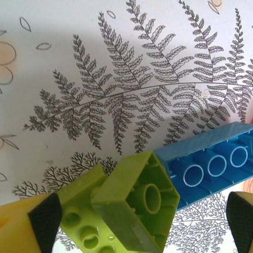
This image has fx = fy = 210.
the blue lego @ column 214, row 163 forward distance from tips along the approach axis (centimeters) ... 3
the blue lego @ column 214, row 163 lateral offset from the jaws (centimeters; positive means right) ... 4
